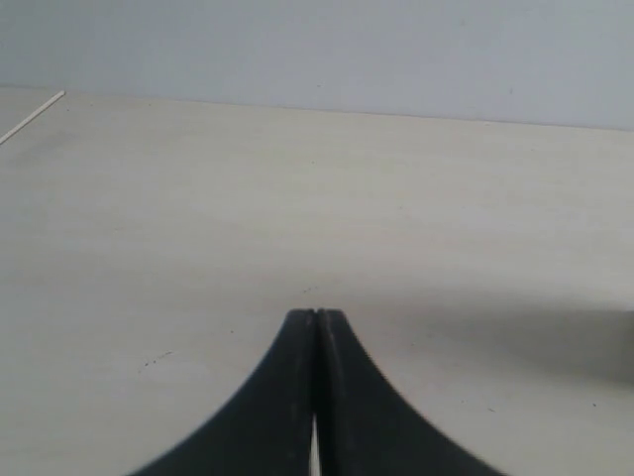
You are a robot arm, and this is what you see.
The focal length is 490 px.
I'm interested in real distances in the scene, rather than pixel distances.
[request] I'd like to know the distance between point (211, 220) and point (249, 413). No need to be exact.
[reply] around 38 cm
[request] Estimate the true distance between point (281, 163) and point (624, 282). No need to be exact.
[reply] around 34 cm
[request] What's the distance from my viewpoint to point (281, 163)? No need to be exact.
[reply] around 54 cm
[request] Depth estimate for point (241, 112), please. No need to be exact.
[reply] around 64 cm
